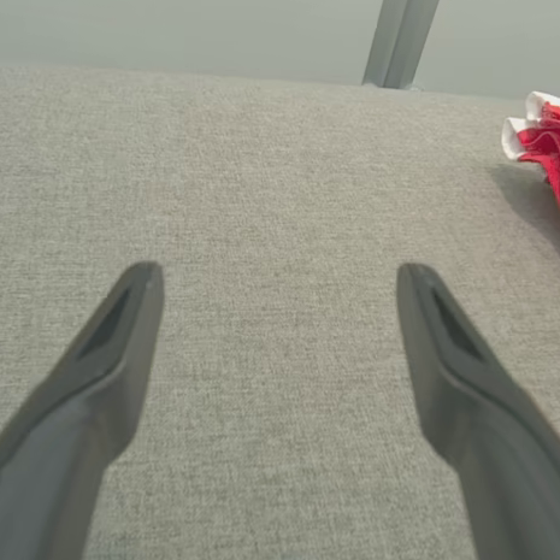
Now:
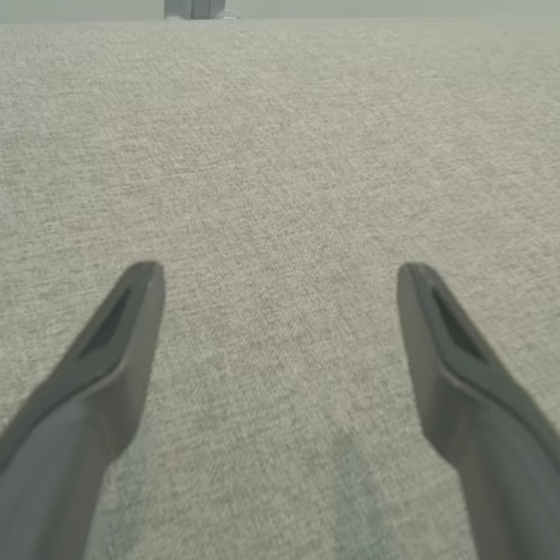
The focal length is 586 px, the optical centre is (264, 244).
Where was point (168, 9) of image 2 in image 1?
[366, 77]
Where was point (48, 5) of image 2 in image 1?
[274, 62]
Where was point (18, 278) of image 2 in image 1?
[316, 226]
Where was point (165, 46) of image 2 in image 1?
[391, 105]
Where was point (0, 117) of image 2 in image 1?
[293, 137]
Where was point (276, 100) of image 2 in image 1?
[471, 151]
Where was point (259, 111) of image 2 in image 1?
[459, 157]
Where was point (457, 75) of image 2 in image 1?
out of view
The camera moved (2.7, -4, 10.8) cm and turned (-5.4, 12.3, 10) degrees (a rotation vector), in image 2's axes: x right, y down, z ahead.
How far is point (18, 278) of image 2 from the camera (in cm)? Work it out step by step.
In image 1: (316, 226)
Lens distortion: small
Without the rotation = (316, 226) rotated by (5.4, -12.3, -10) degrees = (181, 172)
Disparity in x = 181 − 18 = 163 px
Pixels from centre = 181 − 264 = -83 px
Depth = (focal length × move right − pixels from centre × move ahead) / disparity = (586 × 2.7 − (-83) × 10.8) / 163 = (1582.2 − (-896.4)) / 163 = 2478.6 / 163 = 15.2 cm
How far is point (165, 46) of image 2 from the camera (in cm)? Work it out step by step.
In image 1: (391, 105)
Lens distortion: small
Without the rotation = (391, 105) rotated by (5.4, -12.3, -10) degrees = (235, 39)
Disparity in x = 235 − 165 = 70 px
Pixels from centre = 235 − 264 = -29 px
Depth = (focal length × move right − pixels from centre × move ahead) / disparity = (586 × 2.7 − (-29) × 10.8) / 70 = (1582.2 − (-313.2)) / 70 = 1895.4 / 70 = 27.1 cm
